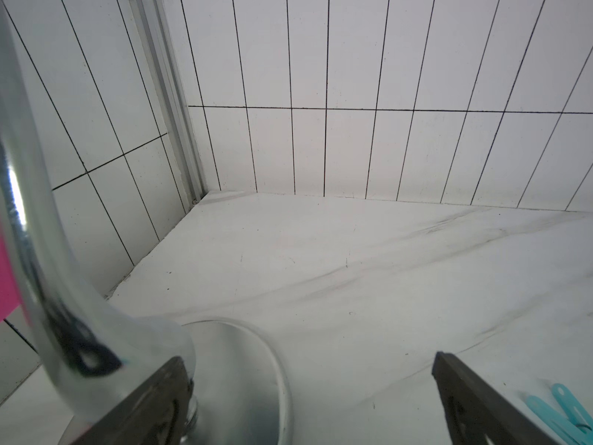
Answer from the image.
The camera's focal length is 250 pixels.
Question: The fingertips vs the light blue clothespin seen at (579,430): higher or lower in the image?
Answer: Higher.

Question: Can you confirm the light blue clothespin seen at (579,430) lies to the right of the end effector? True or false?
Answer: True.

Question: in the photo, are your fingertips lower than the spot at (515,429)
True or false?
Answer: False.

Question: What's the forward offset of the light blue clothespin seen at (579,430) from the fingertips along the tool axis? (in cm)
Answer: Approximately 2.7 centimeters.

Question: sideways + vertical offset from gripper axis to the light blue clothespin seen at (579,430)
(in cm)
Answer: Right: 18.4 centimeters, down: 10.4 centimeters.

